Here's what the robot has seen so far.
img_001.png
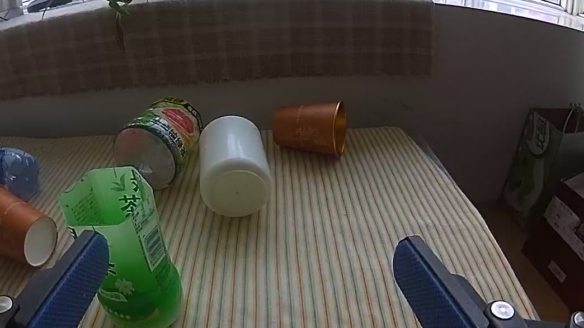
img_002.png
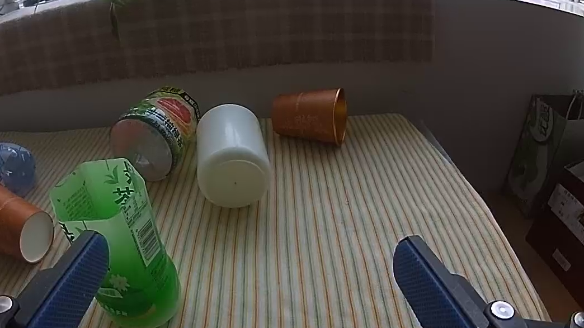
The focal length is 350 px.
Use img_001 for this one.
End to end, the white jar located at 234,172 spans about 112 mm.
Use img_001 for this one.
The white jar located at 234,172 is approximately 67 mm in width.
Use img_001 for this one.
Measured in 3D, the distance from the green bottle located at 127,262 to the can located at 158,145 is 182 mm.
